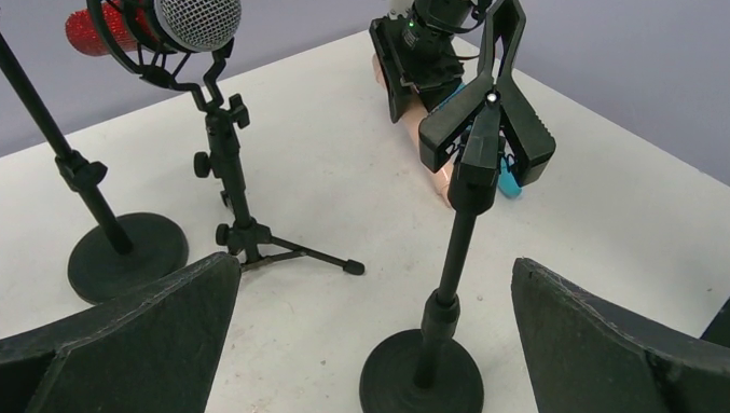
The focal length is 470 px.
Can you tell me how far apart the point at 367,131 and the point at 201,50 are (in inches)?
15.02

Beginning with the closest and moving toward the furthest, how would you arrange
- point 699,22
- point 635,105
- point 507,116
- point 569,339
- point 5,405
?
point 5,405, point 569,339, point 507,116, point 699,22, point 635,105

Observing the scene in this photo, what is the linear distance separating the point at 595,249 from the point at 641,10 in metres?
0.373

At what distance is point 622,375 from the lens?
0.075 meters

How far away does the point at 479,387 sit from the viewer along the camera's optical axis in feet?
1.341

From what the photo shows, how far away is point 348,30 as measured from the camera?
862 mm

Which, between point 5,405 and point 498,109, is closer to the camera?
point 5,405

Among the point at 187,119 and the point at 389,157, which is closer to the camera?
the point at 389,157

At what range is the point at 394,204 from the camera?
1.874 ft

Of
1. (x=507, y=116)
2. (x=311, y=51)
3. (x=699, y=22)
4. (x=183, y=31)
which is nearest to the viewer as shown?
(x=507, y=116)

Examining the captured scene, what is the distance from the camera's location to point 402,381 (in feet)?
1.327

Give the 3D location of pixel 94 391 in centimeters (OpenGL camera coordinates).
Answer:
(-4.6, -3.1, -8.0)

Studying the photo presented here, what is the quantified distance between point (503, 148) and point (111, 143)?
0.599m

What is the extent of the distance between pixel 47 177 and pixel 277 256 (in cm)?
32.2

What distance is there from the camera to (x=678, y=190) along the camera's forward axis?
60.1 cm

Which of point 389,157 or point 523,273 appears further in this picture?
point 389,157

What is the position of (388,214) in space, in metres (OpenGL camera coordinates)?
(0.029, -0.009, -0.560)

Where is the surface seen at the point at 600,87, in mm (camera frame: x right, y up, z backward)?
(385, 194, -744)

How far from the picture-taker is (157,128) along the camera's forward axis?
2.157 feet

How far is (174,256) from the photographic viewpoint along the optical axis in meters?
0.494

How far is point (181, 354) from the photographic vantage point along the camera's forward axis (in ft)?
0.369

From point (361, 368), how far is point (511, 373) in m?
0.140

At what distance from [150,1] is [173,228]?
0.288m
